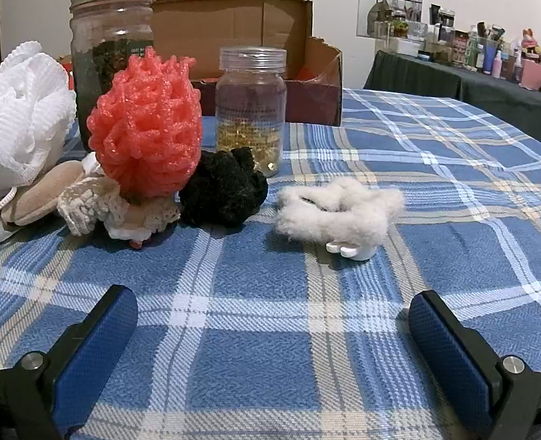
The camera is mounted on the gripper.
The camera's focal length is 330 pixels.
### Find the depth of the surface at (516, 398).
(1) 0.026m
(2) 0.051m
2

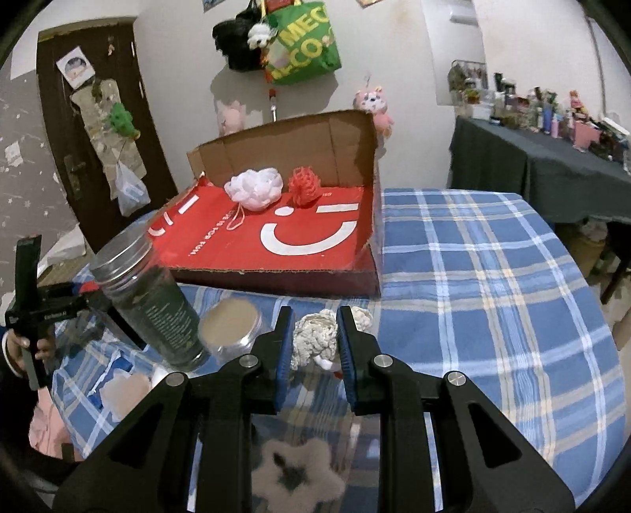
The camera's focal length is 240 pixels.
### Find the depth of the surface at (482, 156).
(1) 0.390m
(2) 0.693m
2

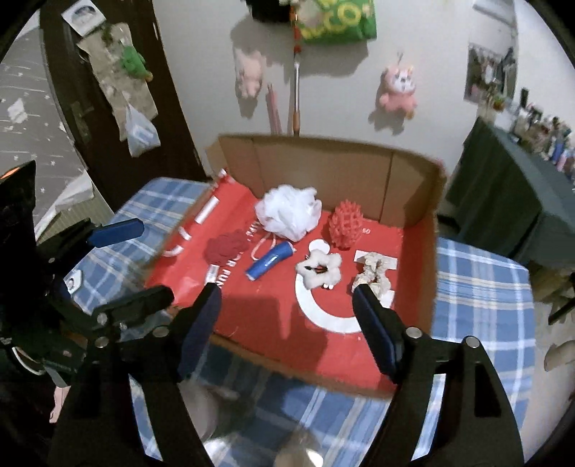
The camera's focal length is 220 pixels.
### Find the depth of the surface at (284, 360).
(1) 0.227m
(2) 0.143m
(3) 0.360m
1

